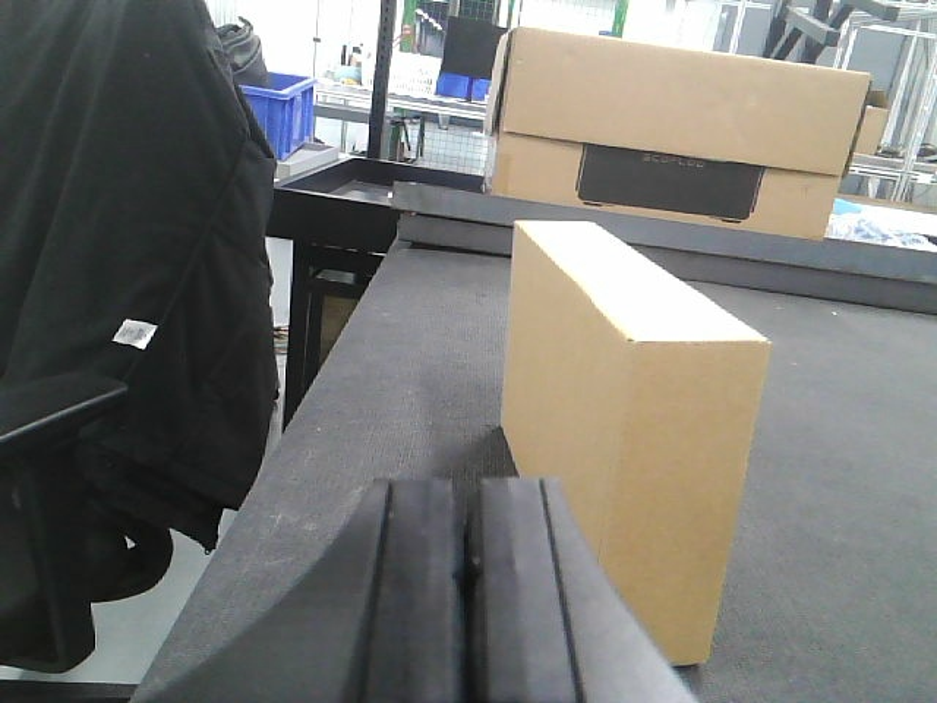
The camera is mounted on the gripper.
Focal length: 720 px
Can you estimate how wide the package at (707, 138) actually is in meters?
I'd say 0.215 m.
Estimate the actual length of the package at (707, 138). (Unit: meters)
0.479 m.
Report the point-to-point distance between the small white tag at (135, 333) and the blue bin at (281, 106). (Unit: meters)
My estimate is 0.905 m.
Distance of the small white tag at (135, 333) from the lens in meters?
About 0.819 m from the camera.
